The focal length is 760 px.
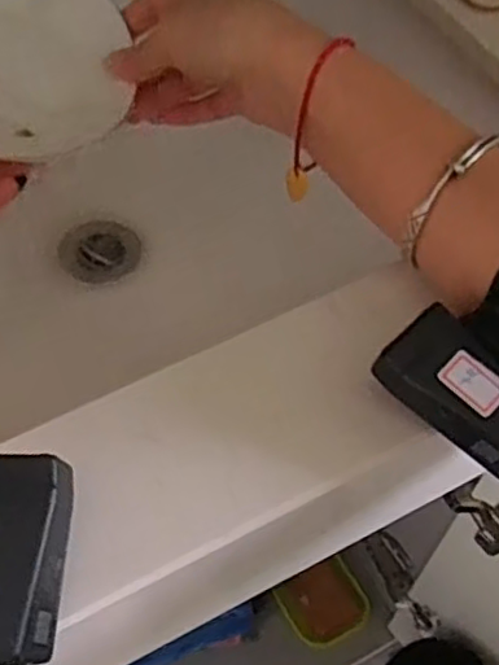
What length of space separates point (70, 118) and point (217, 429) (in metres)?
0.199

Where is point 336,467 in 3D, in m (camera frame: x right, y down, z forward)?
(0.035, 0.055, 0.299)

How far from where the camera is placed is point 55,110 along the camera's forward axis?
0.423 m

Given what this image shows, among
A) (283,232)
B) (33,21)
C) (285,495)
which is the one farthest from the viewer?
(283,232)

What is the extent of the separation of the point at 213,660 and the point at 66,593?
0.556 meters

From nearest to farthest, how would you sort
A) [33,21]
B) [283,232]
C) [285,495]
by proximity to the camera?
1. [285,495]
2. [33,21]
3. [283,232]

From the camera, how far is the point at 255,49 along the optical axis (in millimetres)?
359

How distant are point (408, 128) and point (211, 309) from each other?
30.0 cm

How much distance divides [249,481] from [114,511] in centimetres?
5.4

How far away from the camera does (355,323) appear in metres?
0.335

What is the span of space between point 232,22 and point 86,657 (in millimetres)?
289

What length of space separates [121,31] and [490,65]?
198mm

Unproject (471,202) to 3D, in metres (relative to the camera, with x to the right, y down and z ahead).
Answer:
(0.084, -0.046, 0.302)

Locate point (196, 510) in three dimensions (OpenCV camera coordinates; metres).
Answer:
(-0.021, 0.070, 0.290)

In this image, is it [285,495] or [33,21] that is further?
[33,21]

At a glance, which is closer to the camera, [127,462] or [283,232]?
[127,462]

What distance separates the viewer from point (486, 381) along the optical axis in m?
0.280

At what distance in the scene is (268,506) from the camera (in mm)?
292

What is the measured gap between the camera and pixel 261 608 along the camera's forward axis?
0.767m

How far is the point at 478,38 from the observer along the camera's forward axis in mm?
453

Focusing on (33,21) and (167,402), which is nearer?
(167,402)

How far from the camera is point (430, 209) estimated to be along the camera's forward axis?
310 millimetres

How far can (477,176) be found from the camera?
307 millimetres
